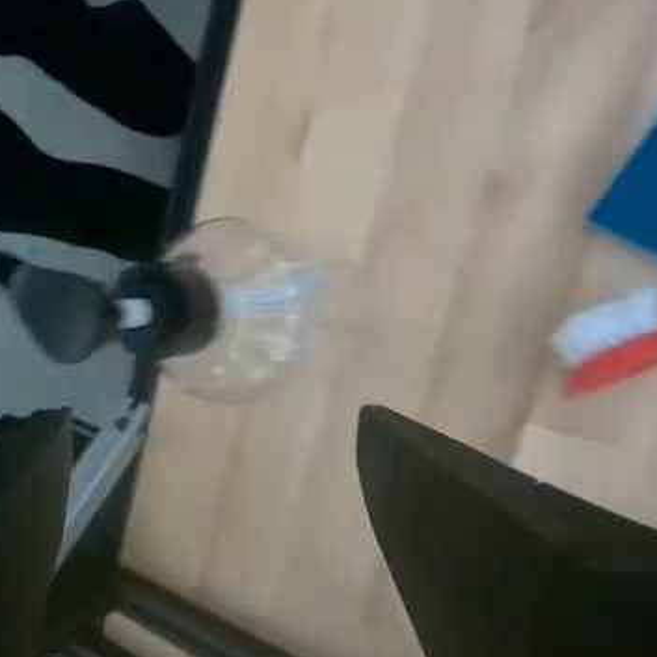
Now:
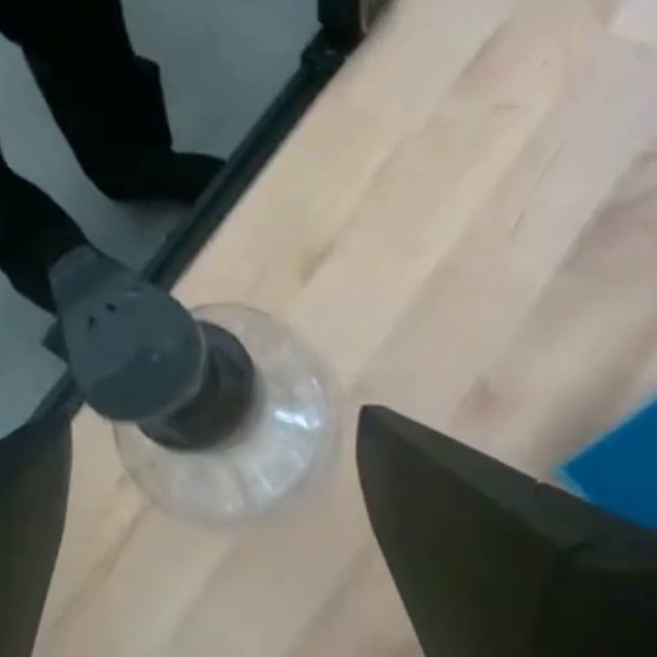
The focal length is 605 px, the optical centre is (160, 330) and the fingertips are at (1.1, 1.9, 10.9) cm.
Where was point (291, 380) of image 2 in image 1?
[255, 272]
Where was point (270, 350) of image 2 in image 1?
[245, 252]
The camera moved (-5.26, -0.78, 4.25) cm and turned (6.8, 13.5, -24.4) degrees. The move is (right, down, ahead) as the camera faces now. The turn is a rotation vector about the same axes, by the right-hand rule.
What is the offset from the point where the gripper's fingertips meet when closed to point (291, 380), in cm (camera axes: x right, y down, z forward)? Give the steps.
Match in image 1: (255, 272)
Lens distortion: small
Without the rotation = (255, 272) rotated by (-6.8, -13.5, 24.4) degrees = (116, 356)
Shift in x = 116 - 291 = -175 px
Pixels from centre = 116 - 160 = -44 px
Depth = (focal length × move right - pixels from centre × move ahead) / shift = (605 × (-5.26) - (-44) × 4.25) / (-175) = (-3182.3 - (-187)) / (-175) = -2995.3 / (-175) = 17.1 cm
Right of the camera = (x - centre x) × depth / focal length = (291 - 160) × 17.1 / 605 = 3.7 cm
Down from the camera = (y - centre y) × depth / focal length = (380 - 330) × 17.1 / 605 = 1.4 cm
Offset = (right, down, depth) - fingertips = (3.7, 1.4, 17.1) - (1.1, 1.9, 10.9) = (2.6, -0.5, 6.2) cm
Would closing now pinch that exact spot? no
